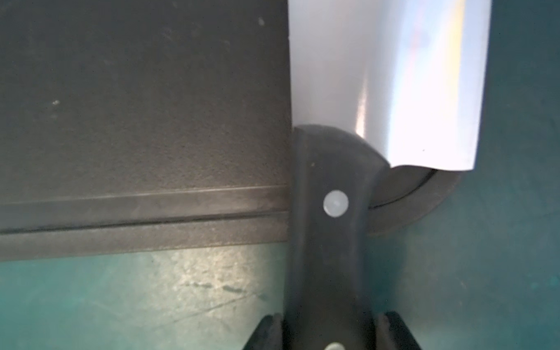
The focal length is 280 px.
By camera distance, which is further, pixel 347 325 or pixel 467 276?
pixel 467 276

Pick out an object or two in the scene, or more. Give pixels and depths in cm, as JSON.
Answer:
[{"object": "cutting board", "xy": [98, 71], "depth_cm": 10.8}, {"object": "knife", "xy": [385, 71], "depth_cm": 8.3}]

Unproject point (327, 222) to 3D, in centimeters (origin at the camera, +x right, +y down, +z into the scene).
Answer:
(1.5, 1.4, 8.3)

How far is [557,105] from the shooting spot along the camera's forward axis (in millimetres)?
92

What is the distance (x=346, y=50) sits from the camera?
85 mm

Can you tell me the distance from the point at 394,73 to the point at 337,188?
38 mm

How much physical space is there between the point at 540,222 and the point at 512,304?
0.112ft

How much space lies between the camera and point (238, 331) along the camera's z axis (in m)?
0.12

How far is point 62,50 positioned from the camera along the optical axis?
10.9 cm

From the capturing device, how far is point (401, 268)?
10.6 centimetres

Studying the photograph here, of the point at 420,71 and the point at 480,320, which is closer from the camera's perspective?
the point at 420,71

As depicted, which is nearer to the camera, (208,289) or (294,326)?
(294,326)

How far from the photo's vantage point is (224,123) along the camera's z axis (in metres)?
0.11

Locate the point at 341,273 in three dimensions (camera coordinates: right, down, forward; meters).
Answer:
(0.019, 0.028, 0.083)

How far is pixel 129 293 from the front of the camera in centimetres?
11.9

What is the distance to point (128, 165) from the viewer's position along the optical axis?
0.365ft

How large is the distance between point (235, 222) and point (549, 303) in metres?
0.14
